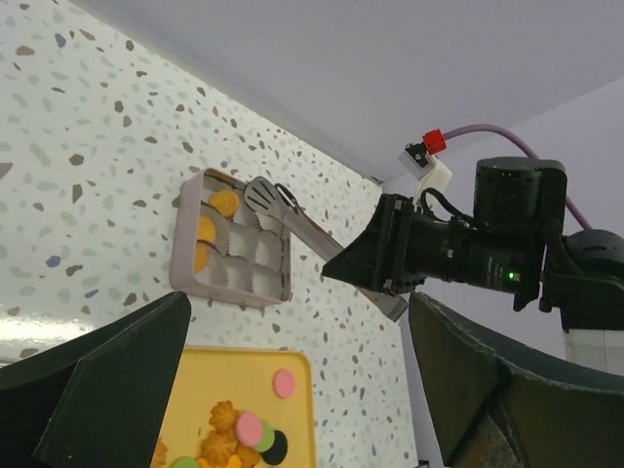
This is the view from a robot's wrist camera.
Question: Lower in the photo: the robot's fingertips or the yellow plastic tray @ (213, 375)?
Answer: In the photo, the yellow plastic tray @ (213, 375) appears lower than the robot's fingertips.

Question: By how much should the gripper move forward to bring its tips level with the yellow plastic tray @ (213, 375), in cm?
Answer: The yellow plastic tray @ (213, 375): 12.8 centimeters.

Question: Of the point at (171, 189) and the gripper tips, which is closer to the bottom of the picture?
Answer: The gripper tips are closer to the bottom edge than the point at (171, 189).

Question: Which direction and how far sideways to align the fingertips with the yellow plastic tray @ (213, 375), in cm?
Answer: Roughly 13.8 centimeters left.

